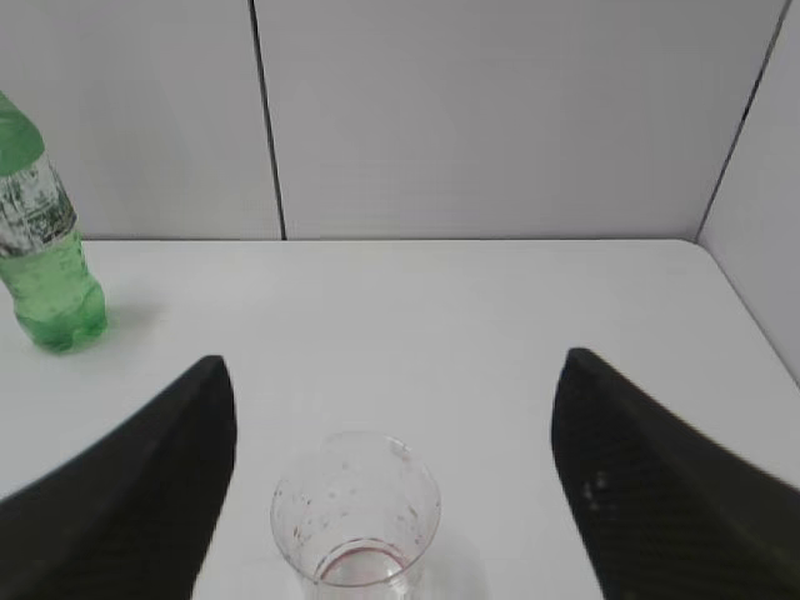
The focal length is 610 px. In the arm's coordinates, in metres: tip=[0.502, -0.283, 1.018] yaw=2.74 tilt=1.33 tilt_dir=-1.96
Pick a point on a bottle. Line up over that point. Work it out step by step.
Bottle: at (59, 303)
Going straight down, the gripper lands: below the image
Error right in the image: about -0.234 m
Error up in the image: about 0.252 m
Image right, in the arm's axes = (cos(yaw), sin(yaw)) = (cos(2.74), sin(2.74)) = (-0.920, 0.391)
Image up, in the arm's axes = (-sin(yaw), cos(yaw)) = (-0.391, -0.920)
Move = error right * image right + error up * image up = -0.234 * (-0.920, 0.391) + 0.252 * (-0.391, -0.920) = (0.117, -0.323) m
New position = tip + move = (0.502, -0.283) + (0.117, -0.323) = (0.619, -0.606) m
Distance to move = sqrt(0.117^2 + (-0.323)^2) = 0.344 m
Lined up already (within 0.02 m)? 0.344 >= 0.02, so no
